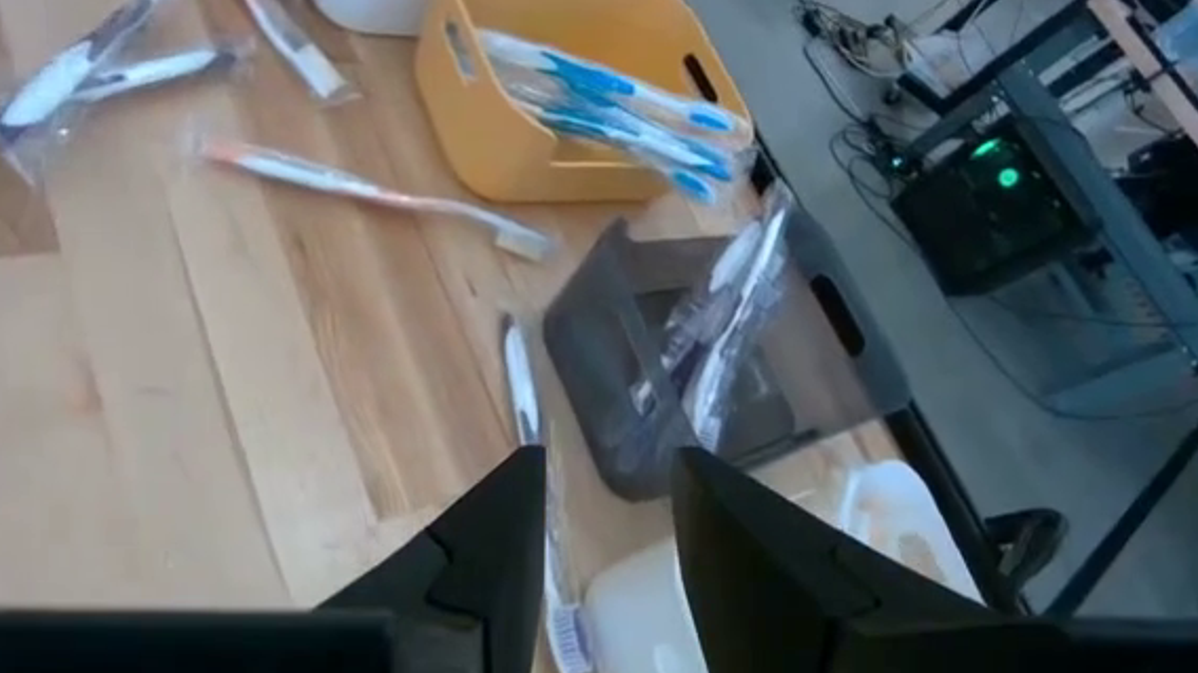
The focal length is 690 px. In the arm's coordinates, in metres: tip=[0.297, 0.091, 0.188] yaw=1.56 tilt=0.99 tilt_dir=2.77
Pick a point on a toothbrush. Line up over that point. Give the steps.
Toothbrush: pixel (277, 165)
Spot straight below the gripper: (322, 642)
Error right in the picture: about -0.061 m
Error up in the picture: about 0.212 m
Picture right, in the arm's axes = (cos(yaw), sin(yaw)) = (cos(1.56), sin(1.56)) = (0.011, 1.000)
Picture up, in the arm's axes = (-sin(yaw), cos(yaw)) = (-1.000, 0.011)
Move = error right * picture right + error up * picture up = -0.061 * (0.011, 1.000) + 0.212 * (-1.000, 0.011) = (-0.213, -0.059) m
New position = tip + move = (0.297, 0.091) + (-0.213, -0.059) = (0.084, 0.032) m
Distance to move = sqrt((-0.213)^2 + (-0.059)^2) = 0.221 m
Lined up already (within 0.02 m)? 0.221 >= 0.02, so no
